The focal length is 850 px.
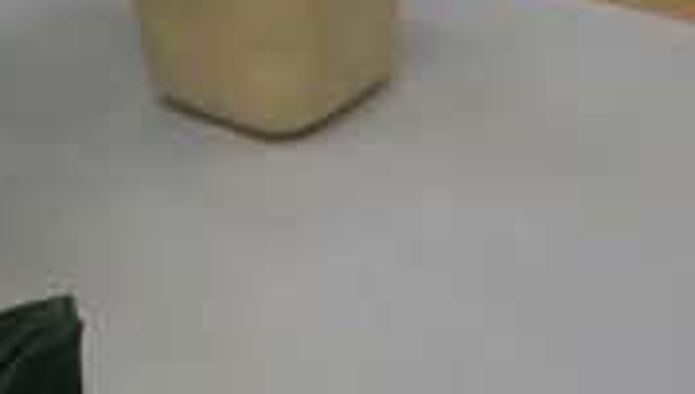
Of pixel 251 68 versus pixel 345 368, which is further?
pixel 251 68

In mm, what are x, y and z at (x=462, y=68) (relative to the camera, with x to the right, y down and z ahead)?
(50, -54, 376)

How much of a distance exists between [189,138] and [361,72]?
71 millimetres

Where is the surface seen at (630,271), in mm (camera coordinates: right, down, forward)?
(86, 23, 257)

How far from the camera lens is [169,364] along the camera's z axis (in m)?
0.227

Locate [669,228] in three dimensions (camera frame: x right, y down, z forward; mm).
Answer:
(104, 10, 274)

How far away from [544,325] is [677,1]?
314 mm

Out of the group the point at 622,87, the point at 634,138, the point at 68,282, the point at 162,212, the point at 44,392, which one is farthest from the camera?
the point at 622,87

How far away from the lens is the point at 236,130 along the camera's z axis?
335 millimetres

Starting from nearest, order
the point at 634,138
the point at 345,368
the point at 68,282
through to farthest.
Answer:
1. the point at 345,368
2. the point at 68,282
3. the point at 634,138

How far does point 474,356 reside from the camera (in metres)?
0.227

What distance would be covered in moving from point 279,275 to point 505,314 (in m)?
0.069

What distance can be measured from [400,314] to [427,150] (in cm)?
9.3

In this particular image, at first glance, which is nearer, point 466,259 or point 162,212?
point 466,259

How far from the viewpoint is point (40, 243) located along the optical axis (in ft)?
0.906

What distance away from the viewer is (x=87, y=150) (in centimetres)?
32.6

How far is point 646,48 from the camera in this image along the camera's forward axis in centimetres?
38.9

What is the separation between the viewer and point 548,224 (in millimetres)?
278

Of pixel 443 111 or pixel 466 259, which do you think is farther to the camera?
pixel 443 111

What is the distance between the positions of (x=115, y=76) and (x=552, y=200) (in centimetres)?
20.1

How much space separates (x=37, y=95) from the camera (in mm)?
365

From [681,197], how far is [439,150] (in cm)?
8.6

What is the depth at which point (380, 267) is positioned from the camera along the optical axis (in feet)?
0.856
